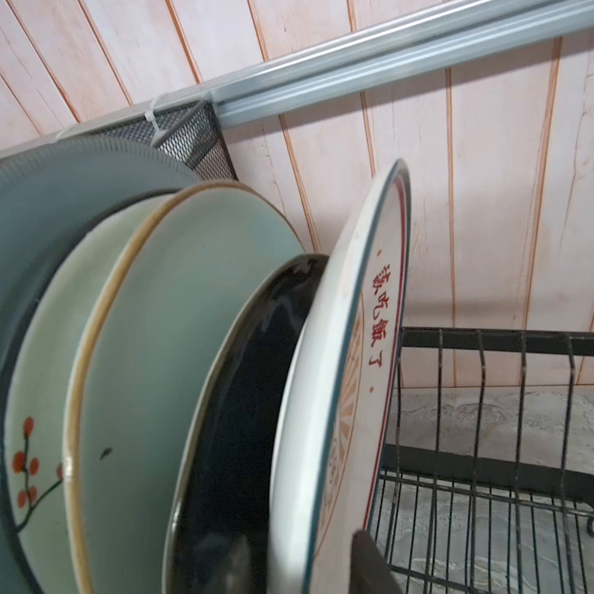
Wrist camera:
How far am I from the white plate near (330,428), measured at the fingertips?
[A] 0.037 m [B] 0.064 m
[A] 0.037 m

